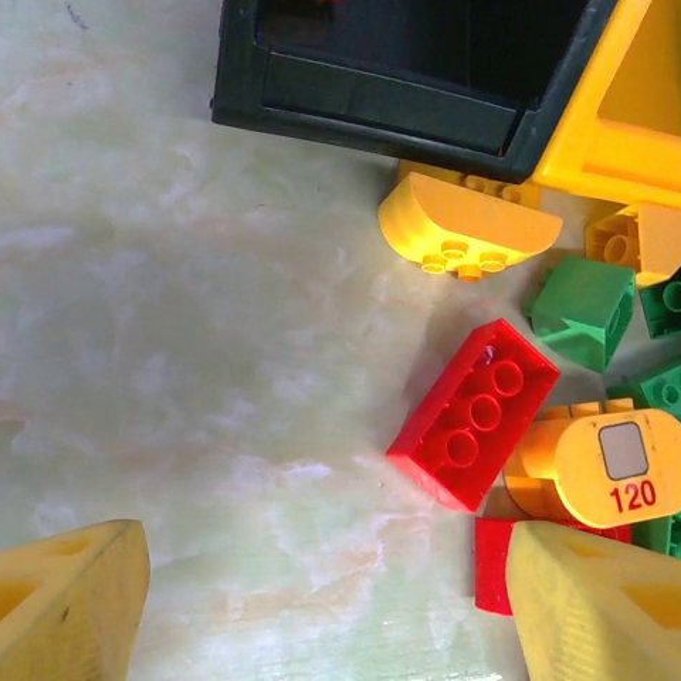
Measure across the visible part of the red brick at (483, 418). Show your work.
Actual size ≈ 3.5 cm
Edge pixels: (435, 384), (518, 443)
Apparent size = √((518 − 435)² + (443 − 384)²) = 102 px
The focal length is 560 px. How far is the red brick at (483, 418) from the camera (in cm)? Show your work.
Depth = focal length × actual size / apparent size = 560 × 3.5 / 102 = 19.2 cm
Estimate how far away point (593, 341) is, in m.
0.21
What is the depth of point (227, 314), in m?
0.20
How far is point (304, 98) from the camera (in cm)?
18.5
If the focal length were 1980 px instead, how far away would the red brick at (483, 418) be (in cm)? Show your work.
Depth = focal length × actual size / apparent size = 1980 × 3.5 / 102 = 67.9 cm
